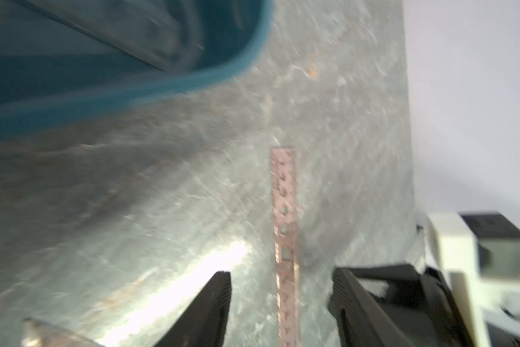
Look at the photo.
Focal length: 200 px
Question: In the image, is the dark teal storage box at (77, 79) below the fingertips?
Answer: No.

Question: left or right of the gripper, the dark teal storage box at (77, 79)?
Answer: For the dark teal storage box at (77, 79), it's left.

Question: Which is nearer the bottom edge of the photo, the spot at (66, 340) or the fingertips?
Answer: The spot at (66, 340) is closer to the bottom edge than the fingertips.

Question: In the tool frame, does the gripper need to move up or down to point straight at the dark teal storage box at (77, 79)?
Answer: For pointing at the dark teal storage box at (77, 79), the required vertical shift in the gripper's frame is up.

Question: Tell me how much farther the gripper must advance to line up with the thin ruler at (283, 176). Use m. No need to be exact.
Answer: That'd be 0.11 meters.

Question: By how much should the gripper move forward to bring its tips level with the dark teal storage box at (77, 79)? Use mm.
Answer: Approx. 50 millimeters.

